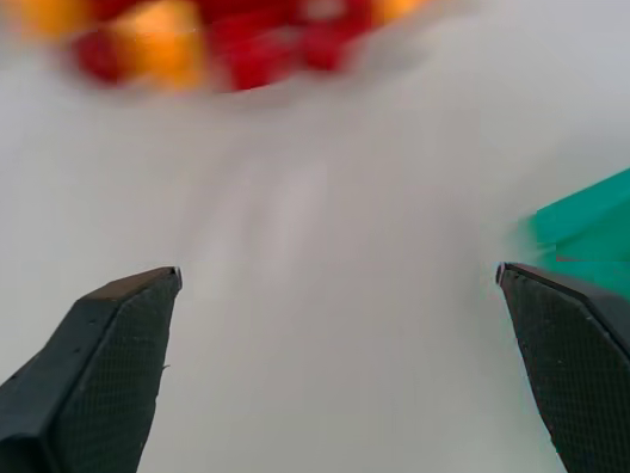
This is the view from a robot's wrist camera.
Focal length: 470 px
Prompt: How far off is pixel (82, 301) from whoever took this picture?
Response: About 7.5 centimeters

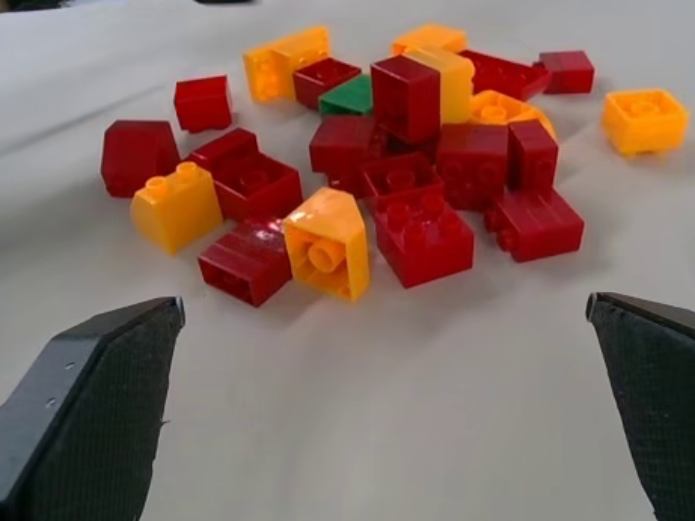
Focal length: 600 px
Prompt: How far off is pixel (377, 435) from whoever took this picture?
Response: About 18.4 centimeters

